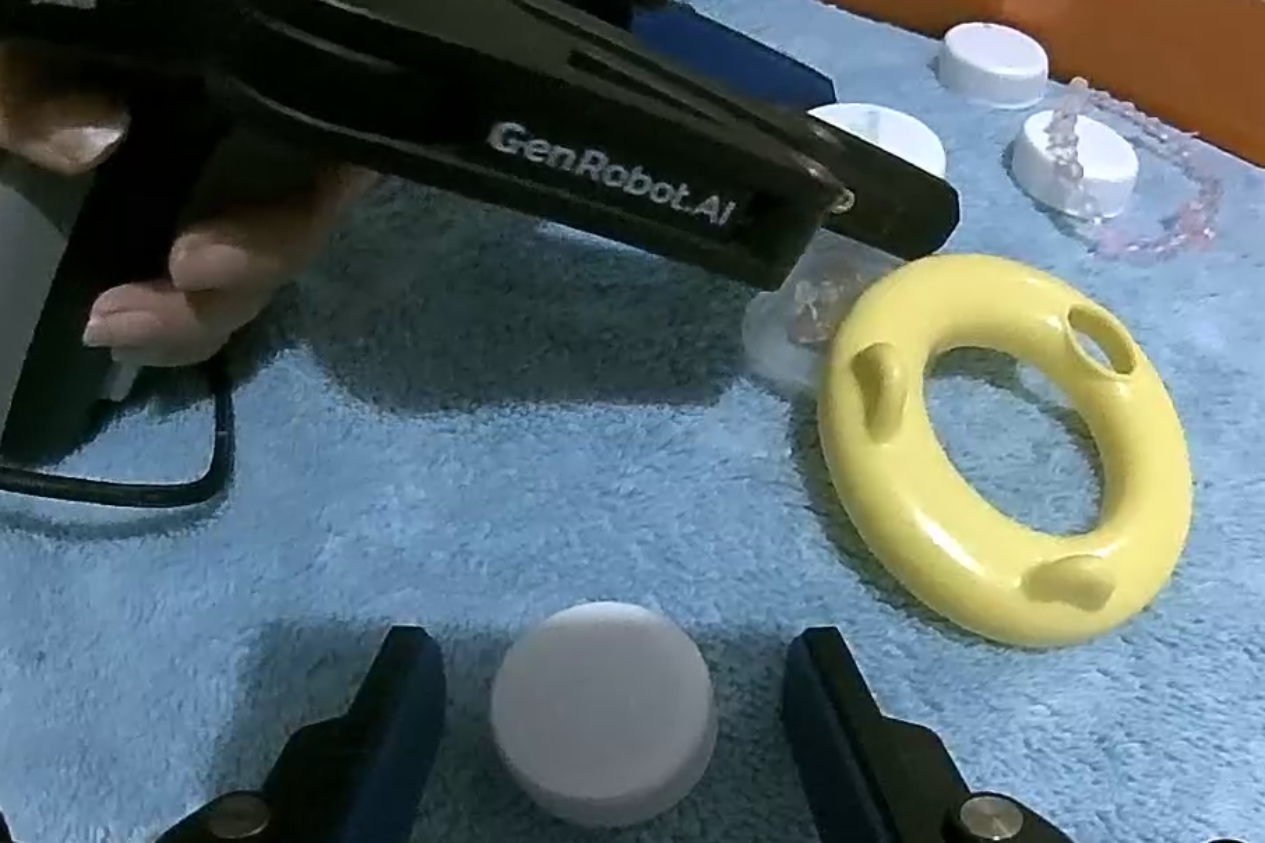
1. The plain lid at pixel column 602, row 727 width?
0.030m
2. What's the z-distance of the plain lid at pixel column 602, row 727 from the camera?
0.107m
